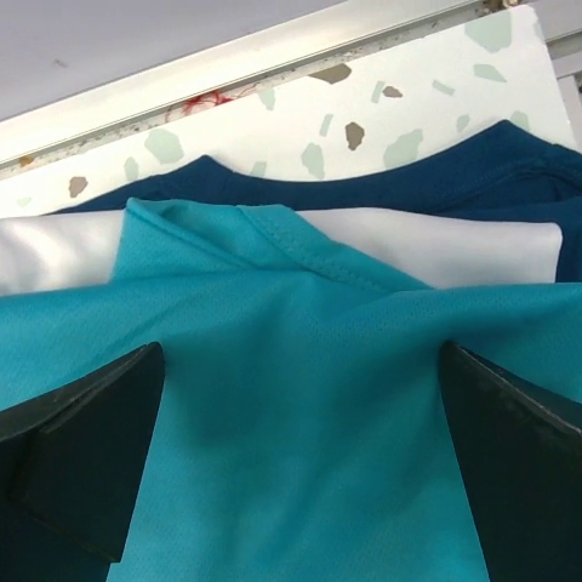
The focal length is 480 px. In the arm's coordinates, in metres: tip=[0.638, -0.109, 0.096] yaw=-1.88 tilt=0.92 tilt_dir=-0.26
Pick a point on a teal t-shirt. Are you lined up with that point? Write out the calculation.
Teal t-shirt: pixel (301, 463)
Going straight down, the gripper lands at: (299, 355)
Gap right in the picture ≈ 0.001 m
Gap up in the picture ≈ -0.034 m
Picture right, in the arm's axes = (cos(yaw), sin(yaw)) = (cos(-1.88), sin(-1.88)) = (-0.304, -0.953)
Picture up, in the arm's axes = (-sin(yaw), cos(yaw)) = (0.953, -0.304)
Move = gap right · picture right + gap up · picture up = 0.001 · (-0.304, -0.953) + (-0.034) · (0.953, -0.304) = (-0.033, 0.009) m
Target = tip + move = (0.638, -0.109) + (-0.033, 0.009) = (0.605, -0.100) m
Distance to move = √((-0.033)² + 0.009²) = 0.034 m
Lined up (within 0.02 m)? 0.034 ≥ 0.02, so no
